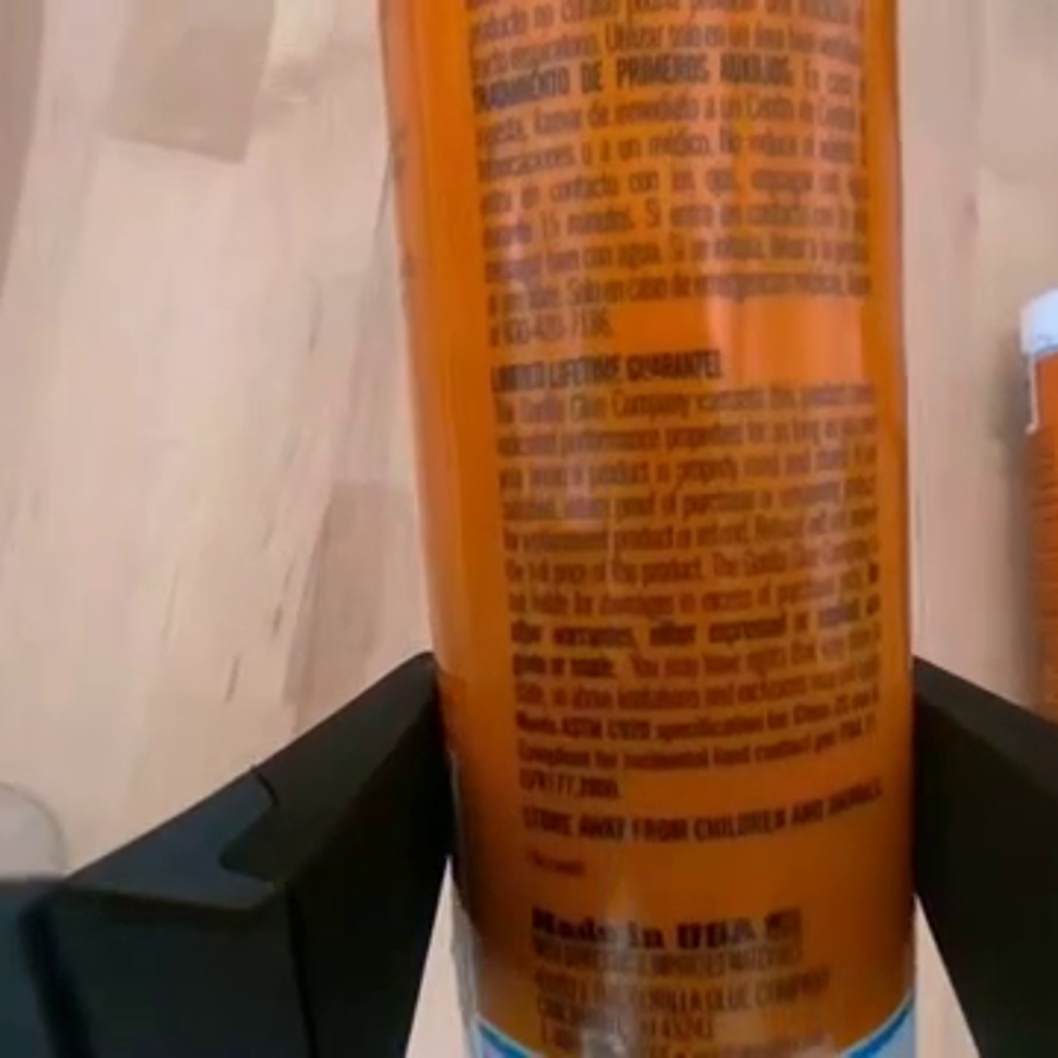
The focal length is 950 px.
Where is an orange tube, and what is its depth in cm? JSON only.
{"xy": [648, 142], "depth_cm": 7.2}
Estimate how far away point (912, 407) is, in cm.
36.5
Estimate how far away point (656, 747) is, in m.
0.077
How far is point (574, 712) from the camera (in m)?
0.078
